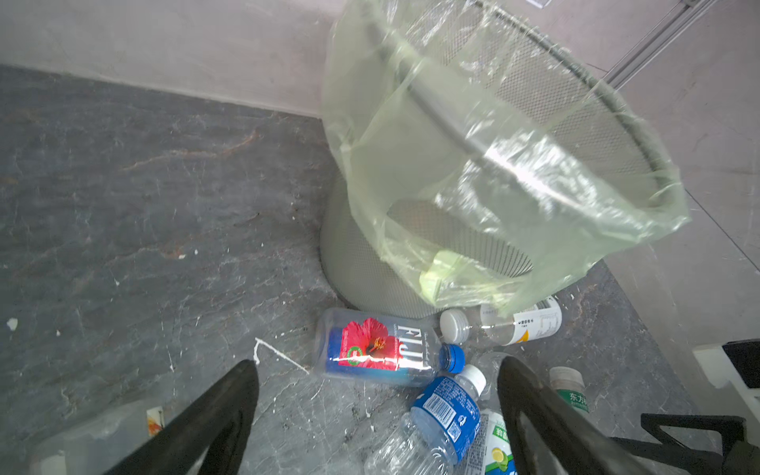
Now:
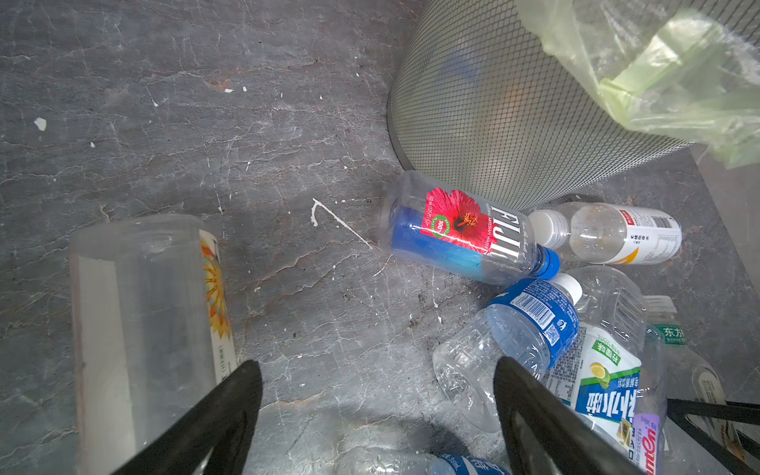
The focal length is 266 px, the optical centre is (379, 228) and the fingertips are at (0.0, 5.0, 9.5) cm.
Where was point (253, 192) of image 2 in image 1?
[201, 345]
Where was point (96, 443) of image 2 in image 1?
out of view
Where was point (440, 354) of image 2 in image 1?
[373, 464]
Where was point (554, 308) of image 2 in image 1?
[455, 405]
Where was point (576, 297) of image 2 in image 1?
[481, 386]
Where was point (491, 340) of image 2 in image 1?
[418, 439]
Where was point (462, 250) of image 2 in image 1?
[377, 370]
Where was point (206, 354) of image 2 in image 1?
out of view
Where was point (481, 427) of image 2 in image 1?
out of view
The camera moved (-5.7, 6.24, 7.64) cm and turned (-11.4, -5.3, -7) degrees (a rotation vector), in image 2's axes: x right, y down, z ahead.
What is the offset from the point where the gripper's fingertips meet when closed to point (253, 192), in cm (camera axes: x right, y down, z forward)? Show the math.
In image 1: (201, 345)
Lens distortion: small, but non-square pixels can throw off triangulation
Depth: about 23.0 cm
Right of the camera: about -10.9 cm
Down from the camera: about -2.8 cm
Offset = (right, down, depth) - fingertips = (-10.9, -2.8, 23.0) - (0.0, 5.0, 9.5) = (-10.9, -7.8, 13.5) cm
Between the fingers? no
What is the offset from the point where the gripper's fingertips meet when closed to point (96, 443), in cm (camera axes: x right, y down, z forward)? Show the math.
In image 1: out of view, so can't triangulate
Depth: about 15.9 cm
Right of the camera: about -16.9 cm
Down from the camera: about 12.1 cm
Offset = (right, down, depth) - fingertips = (-16.9, 12.1, 15.9) - (0.0, 5.0, 9.5) = (-16.9, 7.1, 6.4) cm
Between the fingers? no
